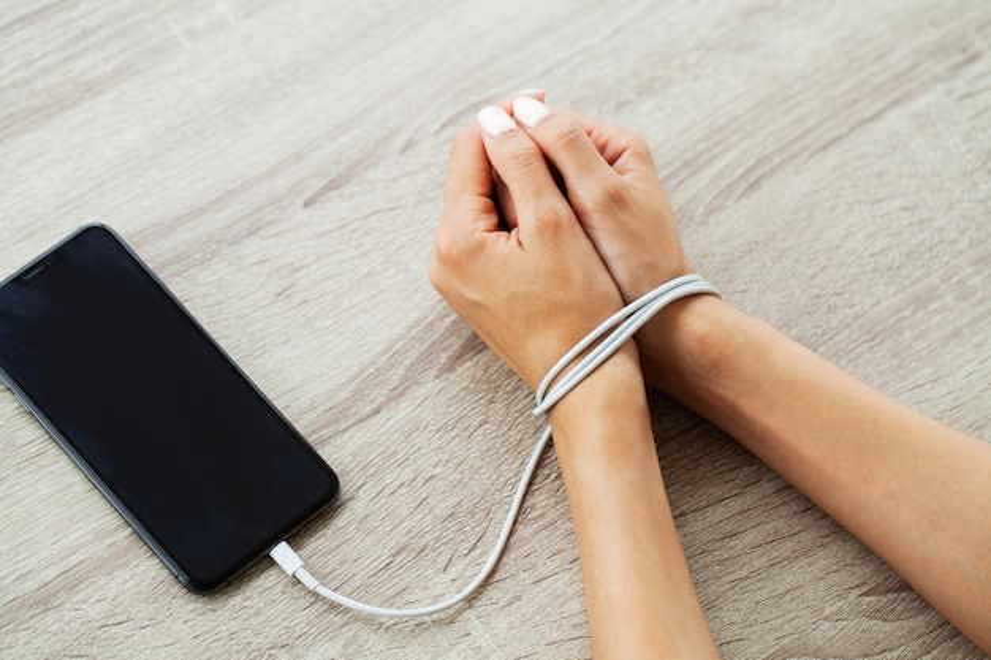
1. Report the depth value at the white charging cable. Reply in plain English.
Around 19.2 inches.
